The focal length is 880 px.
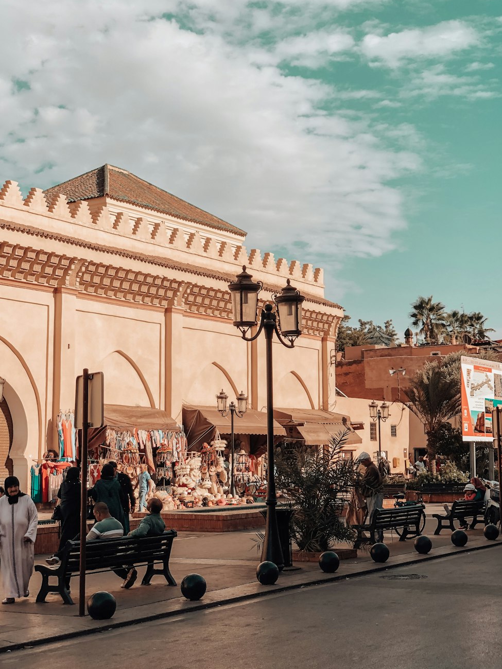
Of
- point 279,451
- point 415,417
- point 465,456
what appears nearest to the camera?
point 279,451

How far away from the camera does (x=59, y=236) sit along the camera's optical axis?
26.3 metres

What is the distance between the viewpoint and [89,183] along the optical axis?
34.0 meters

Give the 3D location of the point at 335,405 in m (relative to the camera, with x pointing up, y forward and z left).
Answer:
(-3.21, 39.86, -3.85)

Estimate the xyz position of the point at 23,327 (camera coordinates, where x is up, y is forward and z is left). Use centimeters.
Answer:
(22, 2583, 670)

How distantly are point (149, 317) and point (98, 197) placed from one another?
5121mm

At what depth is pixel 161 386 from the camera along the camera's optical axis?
3042 cm

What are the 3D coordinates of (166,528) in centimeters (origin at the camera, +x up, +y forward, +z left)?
(-430, 1944, 187)

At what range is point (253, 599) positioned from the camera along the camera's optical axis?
10.3 m

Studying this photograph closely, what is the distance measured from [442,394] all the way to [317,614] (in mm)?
29819

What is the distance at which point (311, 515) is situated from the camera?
13406 millimetres

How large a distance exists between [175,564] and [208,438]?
54.7 feet

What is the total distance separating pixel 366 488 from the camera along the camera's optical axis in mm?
15002

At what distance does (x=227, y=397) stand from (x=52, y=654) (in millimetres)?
22587

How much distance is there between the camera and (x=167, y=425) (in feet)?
94.7

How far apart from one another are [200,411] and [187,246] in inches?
242

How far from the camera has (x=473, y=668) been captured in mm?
6493

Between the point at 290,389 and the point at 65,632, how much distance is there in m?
28.6

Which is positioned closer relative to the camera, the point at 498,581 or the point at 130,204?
the point at 498,581

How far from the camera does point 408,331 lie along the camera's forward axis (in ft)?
201

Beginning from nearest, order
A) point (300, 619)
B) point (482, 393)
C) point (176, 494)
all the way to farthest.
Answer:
point (300, 619), point (176, 494), point (482, 393)

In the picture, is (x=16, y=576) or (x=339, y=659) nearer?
(x=339, y=659)
